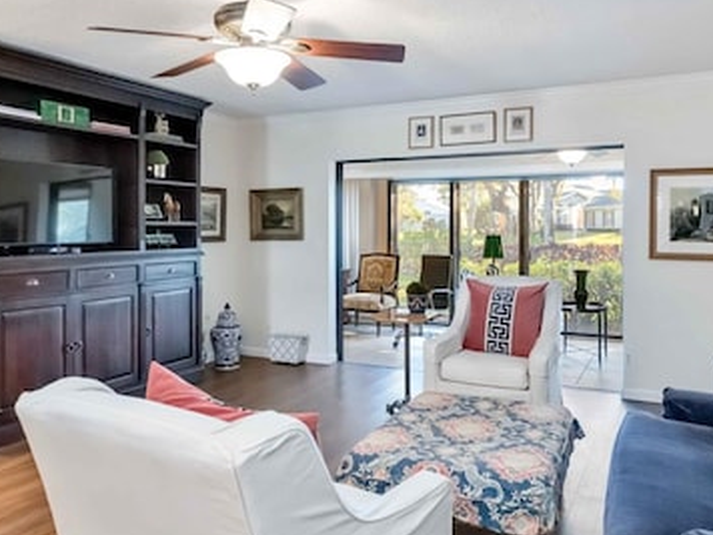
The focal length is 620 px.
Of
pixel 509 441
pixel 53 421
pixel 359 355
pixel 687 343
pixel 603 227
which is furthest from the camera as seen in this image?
pixel 603 227

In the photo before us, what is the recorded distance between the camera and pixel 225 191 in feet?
20.0

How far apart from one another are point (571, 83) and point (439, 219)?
4.16m

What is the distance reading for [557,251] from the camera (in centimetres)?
802

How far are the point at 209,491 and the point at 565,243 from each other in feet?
24.3

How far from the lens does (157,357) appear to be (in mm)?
4908

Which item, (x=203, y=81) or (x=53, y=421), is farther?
(x=203, y=81)

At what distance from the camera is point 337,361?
6.08 metres

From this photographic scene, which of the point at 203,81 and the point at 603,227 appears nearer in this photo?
the point at 203,81

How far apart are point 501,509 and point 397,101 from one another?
3.83 meters

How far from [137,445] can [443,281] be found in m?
6.98

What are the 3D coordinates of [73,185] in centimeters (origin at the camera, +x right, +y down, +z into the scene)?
(-198, -58, 438)

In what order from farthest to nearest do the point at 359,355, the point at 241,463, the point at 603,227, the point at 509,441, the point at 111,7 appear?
the point at 603,227, the point at 359,355, the point at 111,7, the point at 509,441, the point at 241,463

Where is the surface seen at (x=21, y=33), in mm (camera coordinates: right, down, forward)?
(-1901, -1333, 3511)

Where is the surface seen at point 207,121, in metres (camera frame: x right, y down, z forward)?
(-1.40, -1.38, 5.83)

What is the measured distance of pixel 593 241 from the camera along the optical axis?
7.81 metres

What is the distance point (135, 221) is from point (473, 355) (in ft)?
8.89

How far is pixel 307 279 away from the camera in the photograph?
6138mm

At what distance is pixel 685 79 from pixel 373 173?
458 cm

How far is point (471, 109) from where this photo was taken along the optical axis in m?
5.18

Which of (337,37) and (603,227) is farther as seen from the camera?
(603,227)

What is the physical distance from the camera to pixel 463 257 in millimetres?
8564

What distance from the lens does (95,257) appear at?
4.31 m
